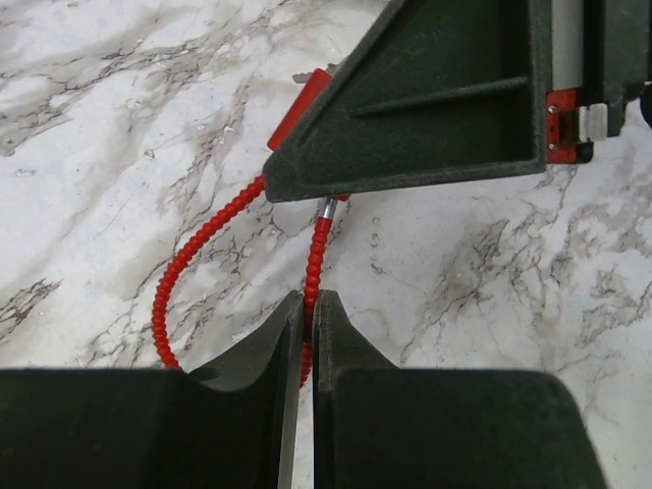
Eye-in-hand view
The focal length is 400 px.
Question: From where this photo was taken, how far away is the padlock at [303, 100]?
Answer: 132 millimeters

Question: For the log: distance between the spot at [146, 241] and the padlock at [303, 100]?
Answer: 172 millimeters

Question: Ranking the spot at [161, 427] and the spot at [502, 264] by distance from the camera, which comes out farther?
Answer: The spot at [502, 264]

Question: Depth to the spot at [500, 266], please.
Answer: 285 millimeters

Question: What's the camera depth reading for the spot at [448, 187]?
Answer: 301 millimeters

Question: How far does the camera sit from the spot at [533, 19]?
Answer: 99 millimeters

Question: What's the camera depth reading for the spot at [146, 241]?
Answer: 257 millimeters

